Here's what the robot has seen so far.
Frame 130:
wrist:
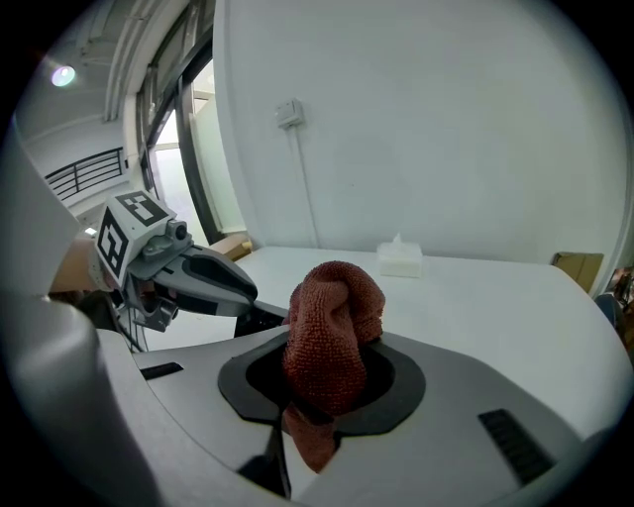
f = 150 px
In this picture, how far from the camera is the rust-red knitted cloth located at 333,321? approximately 0.068 meters
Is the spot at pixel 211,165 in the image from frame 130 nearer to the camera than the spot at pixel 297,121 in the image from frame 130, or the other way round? the spot at pixel 297,121 in the image from frame 130
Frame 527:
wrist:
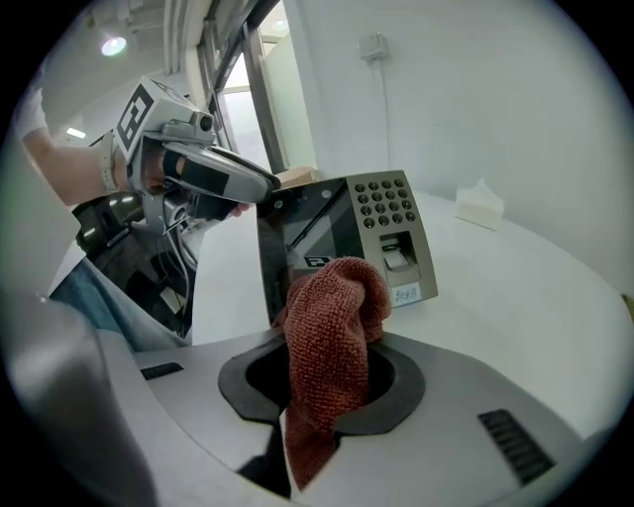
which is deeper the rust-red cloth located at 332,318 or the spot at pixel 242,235 the spot at pixel 242,235
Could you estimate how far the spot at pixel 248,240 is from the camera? approximately 0.341 meters
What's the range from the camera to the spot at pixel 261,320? approximately 0.167 meters
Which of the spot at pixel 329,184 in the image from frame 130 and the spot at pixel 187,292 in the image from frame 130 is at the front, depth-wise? the spot at pixel 187,292 in the image from frame 130
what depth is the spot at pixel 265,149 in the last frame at approximately 1.381 meters
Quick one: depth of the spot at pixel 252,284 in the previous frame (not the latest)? approximately 0.168 meters
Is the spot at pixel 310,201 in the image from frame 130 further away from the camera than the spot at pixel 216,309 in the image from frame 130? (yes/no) yes
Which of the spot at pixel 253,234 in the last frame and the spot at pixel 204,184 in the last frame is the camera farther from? the spot at pixel 253,234 in the last frame
